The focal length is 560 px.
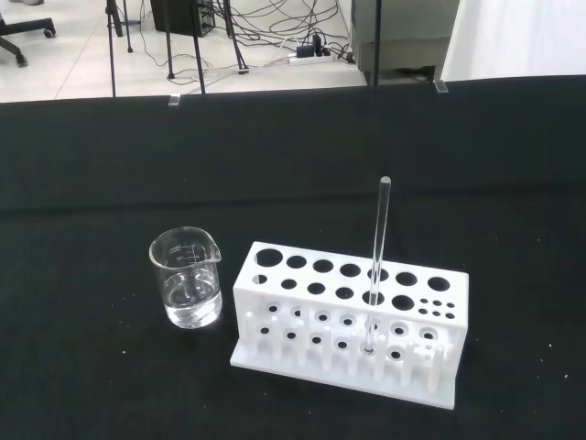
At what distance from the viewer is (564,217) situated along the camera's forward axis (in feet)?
2.50

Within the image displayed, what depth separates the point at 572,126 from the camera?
935mm

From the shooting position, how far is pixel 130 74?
2.81m

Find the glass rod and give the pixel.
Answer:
(375,266)

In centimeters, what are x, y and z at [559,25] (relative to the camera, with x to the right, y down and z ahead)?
(57.4, -42.6, 122.7)

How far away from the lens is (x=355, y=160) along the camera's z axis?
0.88m

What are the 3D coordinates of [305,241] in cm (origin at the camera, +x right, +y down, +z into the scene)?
(1.3, 2.7, 73.7)

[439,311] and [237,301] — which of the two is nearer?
[439,311]

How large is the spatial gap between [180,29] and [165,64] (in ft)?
1.06

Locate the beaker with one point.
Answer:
(185,278)

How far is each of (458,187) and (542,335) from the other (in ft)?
0.88

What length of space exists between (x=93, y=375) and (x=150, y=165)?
38.5 centimetres

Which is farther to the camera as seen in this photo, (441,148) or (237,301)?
(441,148)

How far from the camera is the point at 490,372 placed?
579 millimetres

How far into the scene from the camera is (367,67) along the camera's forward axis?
8.729 ft

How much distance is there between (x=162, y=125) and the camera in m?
0.97

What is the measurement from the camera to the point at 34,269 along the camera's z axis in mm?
713

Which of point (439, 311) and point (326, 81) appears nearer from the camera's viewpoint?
point (439, 311)

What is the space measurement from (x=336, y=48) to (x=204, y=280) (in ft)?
8.50
